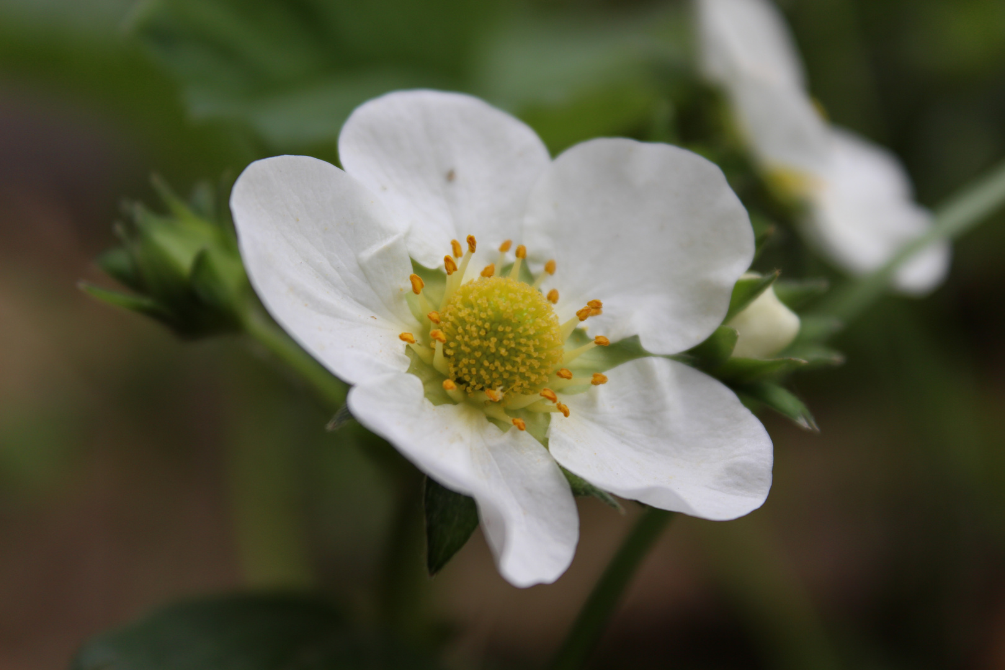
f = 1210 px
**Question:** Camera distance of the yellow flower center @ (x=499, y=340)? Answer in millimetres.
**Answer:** Approximately 60 millimetres.

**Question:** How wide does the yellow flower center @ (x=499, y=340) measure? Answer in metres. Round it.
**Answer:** Roughly 0.01 metres.

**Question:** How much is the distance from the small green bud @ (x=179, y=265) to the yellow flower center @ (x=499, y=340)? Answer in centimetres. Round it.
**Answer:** Roughly 2 centimetres in a straight line.

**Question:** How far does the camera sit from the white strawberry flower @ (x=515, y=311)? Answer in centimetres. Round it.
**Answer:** It's 6 centimetres away.

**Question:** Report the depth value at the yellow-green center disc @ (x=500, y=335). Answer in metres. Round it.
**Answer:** 0.06 metres or so.

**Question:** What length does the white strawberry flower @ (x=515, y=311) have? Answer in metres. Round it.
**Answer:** close to 0.03 metres

